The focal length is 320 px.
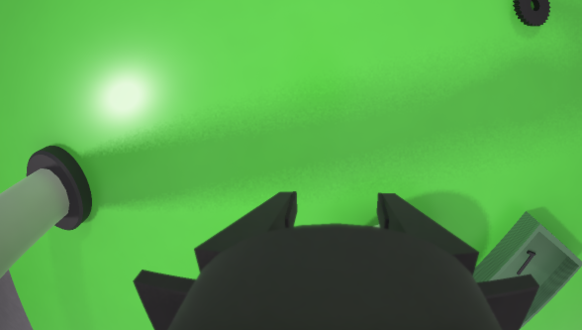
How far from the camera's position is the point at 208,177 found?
26.6 centimetres

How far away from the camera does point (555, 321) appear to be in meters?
0.33

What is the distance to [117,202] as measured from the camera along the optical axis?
11.25 inches

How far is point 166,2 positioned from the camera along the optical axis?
214mm

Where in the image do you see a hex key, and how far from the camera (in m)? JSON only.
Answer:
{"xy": [527, 262], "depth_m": 0.274}

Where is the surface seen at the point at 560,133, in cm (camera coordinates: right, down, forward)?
(25.8, -2.5, 22.4)

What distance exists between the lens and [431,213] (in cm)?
26.3

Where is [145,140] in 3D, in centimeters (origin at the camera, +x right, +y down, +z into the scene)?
(-12.9, -1.9, 25.8)

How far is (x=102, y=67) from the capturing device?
0.24 m

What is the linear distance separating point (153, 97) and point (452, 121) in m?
0.25

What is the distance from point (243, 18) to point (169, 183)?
0.15 meters

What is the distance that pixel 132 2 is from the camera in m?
0.21

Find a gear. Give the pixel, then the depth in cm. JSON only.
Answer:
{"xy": [526, 8], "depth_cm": 18.0}

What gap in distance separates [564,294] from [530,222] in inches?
8.40

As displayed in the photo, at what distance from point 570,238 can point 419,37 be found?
31.4 centimetres

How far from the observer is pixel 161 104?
0.24 metres
